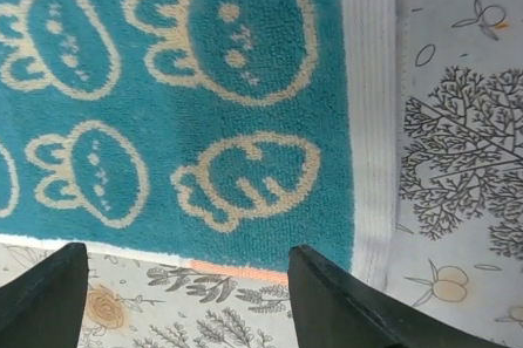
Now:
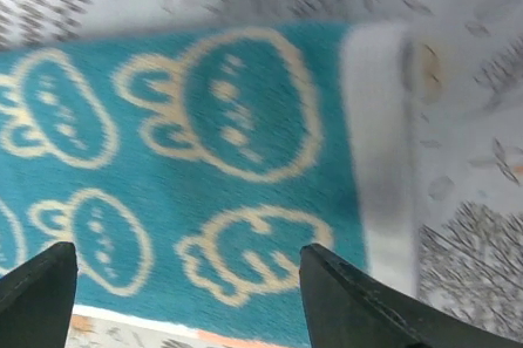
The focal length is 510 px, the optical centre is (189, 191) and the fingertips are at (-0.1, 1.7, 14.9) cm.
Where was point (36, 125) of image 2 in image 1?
[39, 57]
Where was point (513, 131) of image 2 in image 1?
out of view
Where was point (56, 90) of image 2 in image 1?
[63, 18]
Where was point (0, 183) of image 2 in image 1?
out of view
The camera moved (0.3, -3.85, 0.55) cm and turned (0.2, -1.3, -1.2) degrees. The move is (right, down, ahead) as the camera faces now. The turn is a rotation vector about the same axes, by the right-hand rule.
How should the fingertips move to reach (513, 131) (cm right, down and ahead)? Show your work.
Same point in image 1: out of view, so can't triangulate
Depth ≈ 13.2 cm
Right of the camera = (x − centre x) × depth ÷ focal length = (513 − 189) × 13.2 ÷ 510 = 8.4 cm
Down from the camera = (y − centre y) × depth ÷ focal length = (131 − 191) × 13.2 ÷ 510 = -1.6 cm
From the fingertips = (right, down, depth) − fingertips = (8.4, -1.6, 13.2) − (-0.1, 1.7, 14.9) = (8.5, -3.3, -1.7) cm
Would the fingertips close on that exact spot? no
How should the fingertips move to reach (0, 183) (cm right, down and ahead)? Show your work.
Same point in image 1: out of view, so can't triangulate
Depth ≈ 24.8 cm
Right of the camera = (x − centre x) × depth ÷ focal length = (0 − 189) × 24.8 ÷ 510 = -9.2 cm
Down from the camera = (y − centre y) × depth ÷ focal length = (183 − 191) × 24.8 ÷ 510 = -0.4 cm
From the fingertips = (right, down, depth) − fingertips = (-9.2, -0.4, 24.8) − (-0.1, 1.7, 14.9) = (-9.1, -2.1, 9.9) cm
Would the fingertips close on that exact spot? no
